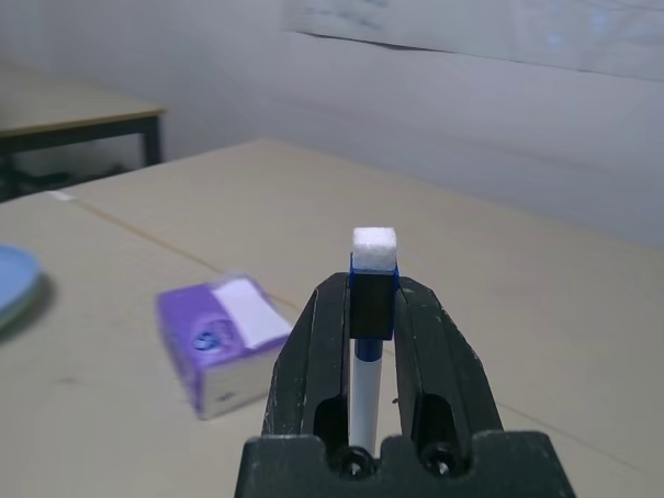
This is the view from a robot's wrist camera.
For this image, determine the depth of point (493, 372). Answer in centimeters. 46.1
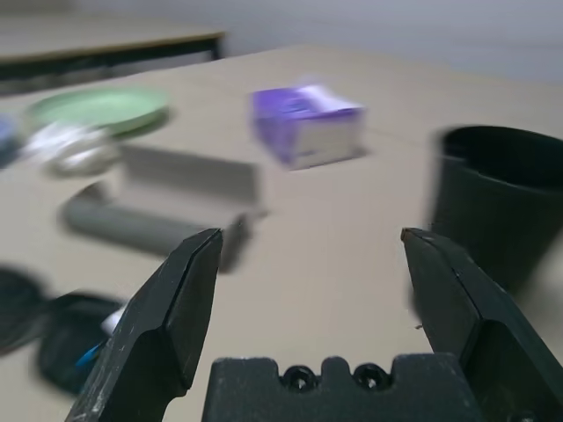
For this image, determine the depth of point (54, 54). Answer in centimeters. 98.4
